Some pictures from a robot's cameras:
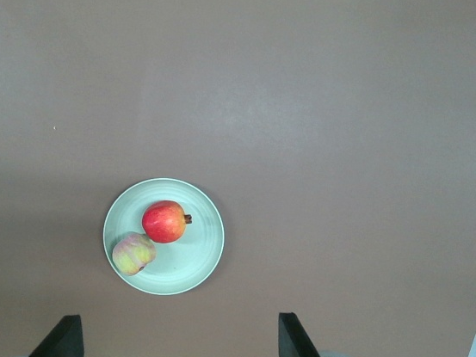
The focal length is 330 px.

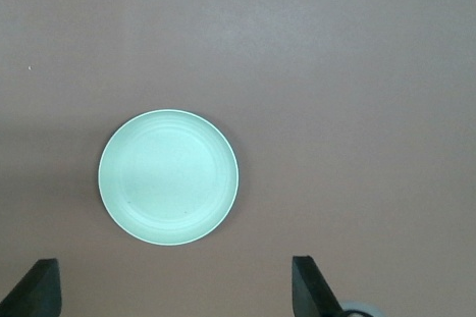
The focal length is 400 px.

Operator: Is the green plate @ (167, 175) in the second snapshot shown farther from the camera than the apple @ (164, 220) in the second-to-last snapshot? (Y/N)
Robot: Y
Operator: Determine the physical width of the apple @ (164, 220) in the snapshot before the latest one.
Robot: 73 mm
